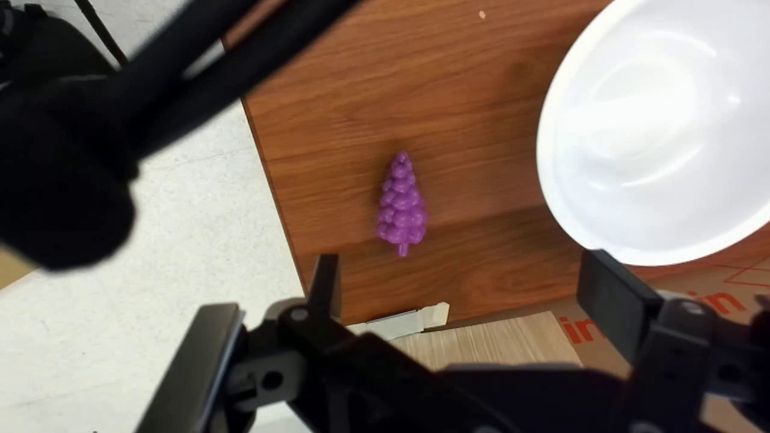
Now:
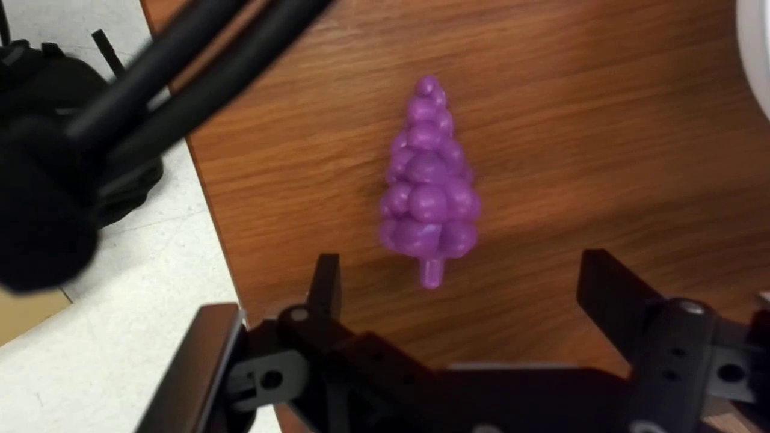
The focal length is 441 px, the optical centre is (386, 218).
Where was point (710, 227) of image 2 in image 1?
[542, 221]
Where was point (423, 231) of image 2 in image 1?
[399, 232]
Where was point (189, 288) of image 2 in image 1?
[179, 229]
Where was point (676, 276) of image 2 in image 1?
[525, 245]
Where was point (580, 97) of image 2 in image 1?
[479, 158]
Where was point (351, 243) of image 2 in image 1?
[358, 231]
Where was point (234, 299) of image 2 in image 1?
[220, 238]
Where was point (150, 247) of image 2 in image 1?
[140, 193]
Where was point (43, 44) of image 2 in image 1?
[26, 5]
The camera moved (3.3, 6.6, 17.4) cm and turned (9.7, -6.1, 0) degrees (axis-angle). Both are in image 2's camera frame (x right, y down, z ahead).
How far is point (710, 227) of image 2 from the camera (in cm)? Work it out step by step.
In image 1: (542, 221)
Lens distortion: small
Corrected for the turn = (542, 221) rotated by (-9.7, 6.1, 0) degrees = (600, 298)
Parallax in x = 600 - 710 = -110 px
Pixels from centre = 600 - 386 = 214 px
Depth = (focal length * move right - pixels from centre * move ahead) / parallax = (441 * 3.3 - 214 * 17.4) / (-110) = (1455.3 - 3723.6) / (-110) = -2268.3 / (-110) = 20.6 cm
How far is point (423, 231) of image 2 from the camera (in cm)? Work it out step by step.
In image 1: (399, 232)
Lens distortion: small
Corrected for the turn = (399, 232) rotated by (-9.7, 6.1, 0) degrees = (447, 308)
Parallax in y = 308 - 231 = 77 px
Pixels from centre = 308 - 218 = 90 px
Depth = (focal length * move down - pixels from centre * move ahead) / parallax = (441 * 6.6 - 90 * 17.4) / 77 = (2910.6 - 1566) / 77 = 1344.6 / 77 = 17.5 cm
